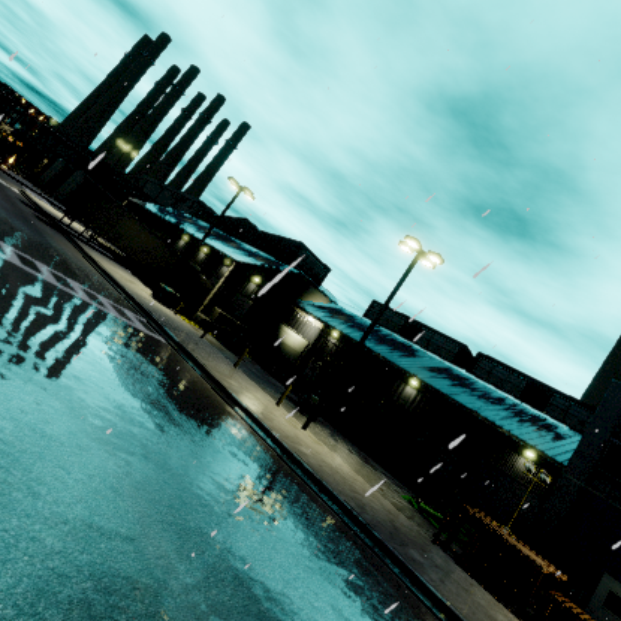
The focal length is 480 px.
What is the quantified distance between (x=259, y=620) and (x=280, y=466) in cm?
799

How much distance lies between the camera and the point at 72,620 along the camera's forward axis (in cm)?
478

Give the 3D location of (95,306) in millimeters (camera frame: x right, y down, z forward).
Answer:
(-8251, -233, 18990)

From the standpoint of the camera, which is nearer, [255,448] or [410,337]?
[255,448]

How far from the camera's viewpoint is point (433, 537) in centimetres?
1883

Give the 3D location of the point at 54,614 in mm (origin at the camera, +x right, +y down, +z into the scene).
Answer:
(-2294, 2723, 4710)

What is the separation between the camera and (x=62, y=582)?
201 inches

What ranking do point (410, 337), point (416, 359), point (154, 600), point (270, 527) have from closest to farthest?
point (154, 600)
point (270, 527)
point (416, 359)
point (410, 337)

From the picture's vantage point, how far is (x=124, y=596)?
216 inches

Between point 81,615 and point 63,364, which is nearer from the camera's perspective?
point 81,615

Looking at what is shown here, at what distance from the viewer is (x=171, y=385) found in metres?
15.2

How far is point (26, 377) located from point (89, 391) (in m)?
1.53

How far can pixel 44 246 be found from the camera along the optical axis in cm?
2480

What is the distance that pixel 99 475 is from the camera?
7486 millimetres

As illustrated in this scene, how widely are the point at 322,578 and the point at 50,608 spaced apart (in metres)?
5.60

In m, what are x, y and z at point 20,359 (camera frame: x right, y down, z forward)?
(-5.49, 0.90, 9.54)

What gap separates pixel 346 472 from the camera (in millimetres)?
18977

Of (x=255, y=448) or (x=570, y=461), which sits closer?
(x=255, y=448)

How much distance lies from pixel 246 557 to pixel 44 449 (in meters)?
3.49

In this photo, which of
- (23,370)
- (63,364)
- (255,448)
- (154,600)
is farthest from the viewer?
(255,448)

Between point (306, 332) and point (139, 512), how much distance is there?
119ft

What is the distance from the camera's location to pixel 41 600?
4753mm

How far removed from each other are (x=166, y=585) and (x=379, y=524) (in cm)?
970
